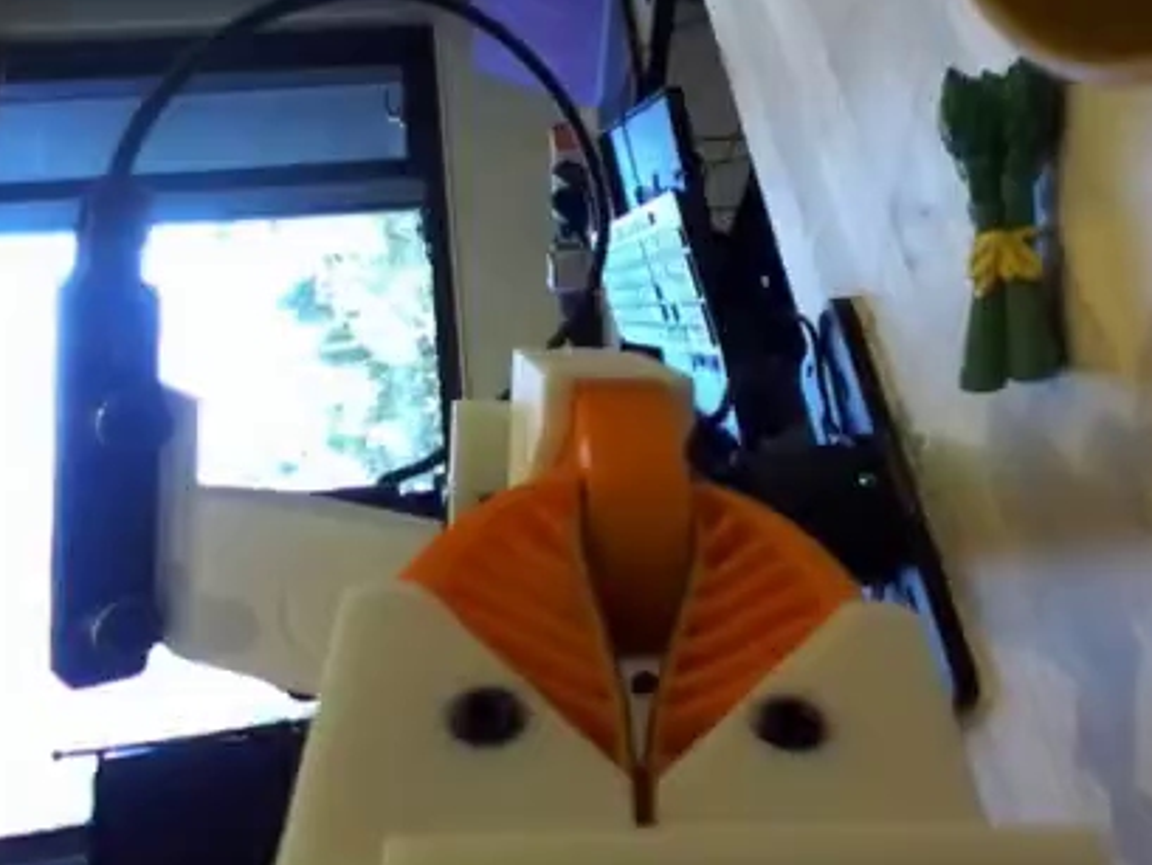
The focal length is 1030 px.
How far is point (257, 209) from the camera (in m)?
3.251
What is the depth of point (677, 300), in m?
0.847
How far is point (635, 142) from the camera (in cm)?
93.5
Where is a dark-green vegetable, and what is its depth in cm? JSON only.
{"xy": [1009, 218], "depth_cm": 31.3}
